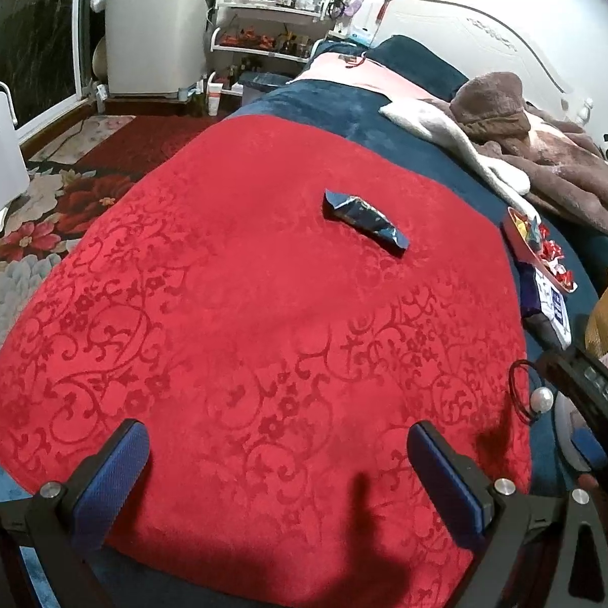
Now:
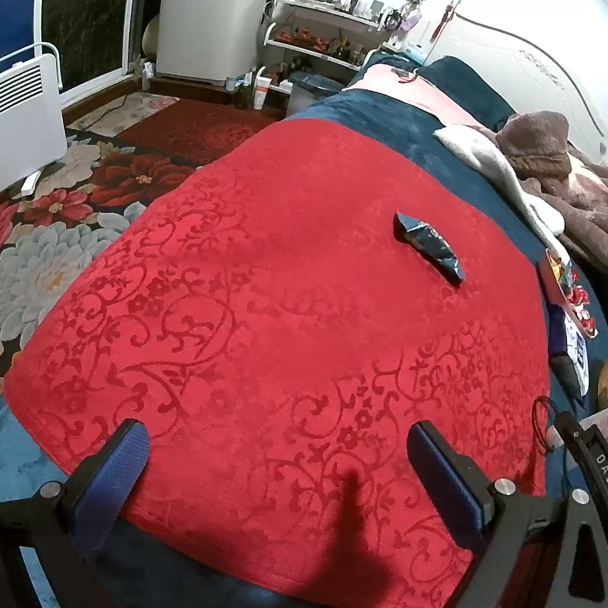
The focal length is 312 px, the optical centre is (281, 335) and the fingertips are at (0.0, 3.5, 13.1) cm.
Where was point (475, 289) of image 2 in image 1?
[422, 256]
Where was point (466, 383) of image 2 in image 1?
[415, 356]
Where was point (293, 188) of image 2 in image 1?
[216, 186]
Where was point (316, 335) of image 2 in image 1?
[231, 325]
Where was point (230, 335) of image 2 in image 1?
[145, 338]
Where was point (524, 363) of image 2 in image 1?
[491, 326]
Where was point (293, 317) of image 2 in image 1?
[207, 311]
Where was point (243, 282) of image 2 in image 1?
[157, 285]
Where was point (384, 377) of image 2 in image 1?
[309, 359]
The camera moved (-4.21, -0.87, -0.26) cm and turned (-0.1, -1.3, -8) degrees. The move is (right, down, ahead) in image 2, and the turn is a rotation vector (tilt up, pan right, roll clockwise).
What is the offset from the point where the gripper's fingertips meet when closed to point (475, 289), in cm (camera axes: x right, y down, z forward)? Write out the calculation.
Same point in image 1: (422, 256)
Lens distortion: too large to triangulate
Depth by eye: about 24.6 cm
Right of the camera: about 17.9 cm
Down from the camera: about -4.2 cm
From the fingertips = (right, down, depth) - fingertips = (17.9, -4.2, 24.6) - (0.0, 3.5, 13.1) = (17.9, -7.7, 11.5) cm
If I closed now, would that point be between the fingertips? no
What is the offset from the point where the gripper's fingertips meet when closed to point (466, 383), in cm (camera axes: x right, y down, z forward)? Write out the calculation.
Same point in image 1: (415, 356)
Lens distortion: too large to triangulate
Depth by eye: about 19.2 cm
Right of the camera: about 13.1 cm
Down from the camera: about 3.4 cm
From the fingertips = (right, down, depth) - fingertips = (13.1, 3.4, 19.2) - (0.0, 3.5, 13.1) = (13.1, -0.1, 6.1) cm
If I closed now, would that point be between the fingertips? no
